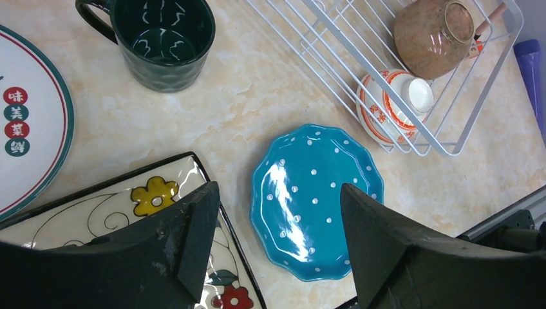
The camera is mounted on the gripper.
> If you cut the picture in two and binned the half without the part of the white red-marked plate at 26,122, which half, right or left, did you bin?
right
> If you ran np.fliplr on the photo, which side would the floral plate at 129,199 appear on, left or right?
right
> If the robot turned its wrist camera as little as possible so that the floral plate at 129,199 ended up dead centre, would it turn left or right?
left
